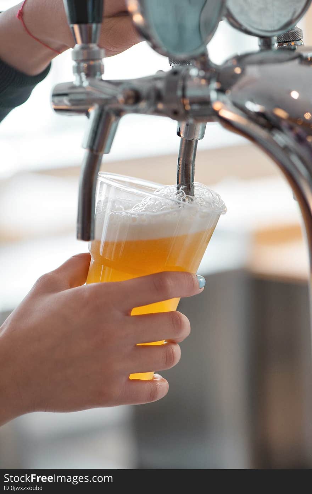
**Question:** Is it the case that point (55, 314) is closer to the camera than point (224, 73)?
**Answer:** no

**Question:** Find the depth of the cup rim. Tell me briefly.
**Answer:** 0.639 metres from the camera.

**Question:** For this image, is point (154, 359) less than 0.88 metres away from the camera?
**Answer:** yes

**Question:** How far does the camera sit from point (61, 399)? Tell me briefly.
**Answer:** It's 0.584 metres away.

